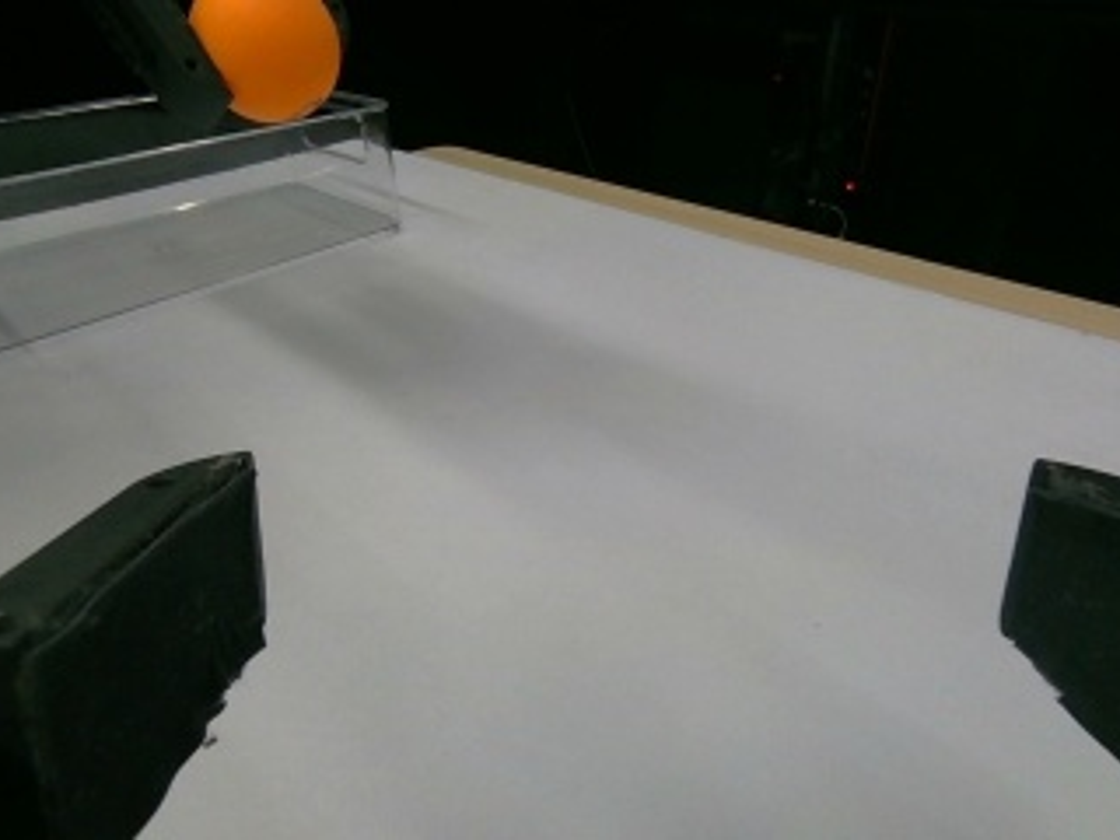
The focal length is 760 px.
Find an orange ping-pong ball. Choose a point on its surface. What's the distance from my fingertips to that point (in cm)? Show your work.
Where the fingertips would meet: pixel (615, 464), depth: about 11.2 cm
Orange ping-pong ball: pixel (271, 40), depth: about 20.1 cm
Forward = object depth - fingertip depth = 20.1 - 11.2 = 8.9 cm
Right of the fingertips: about -8.4 cm
Down from the fingertips: about -10.7 cm
Straight-line distance = sqrt(forward^2 + right^2 + down^2) = sqrt(8.9^2 + (-8.4)^2 + (-10.7)^2) = 16.3 cm
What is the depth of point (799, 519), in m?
0.249
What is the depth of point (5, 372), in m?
0.349
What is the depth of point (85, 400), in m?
0.327
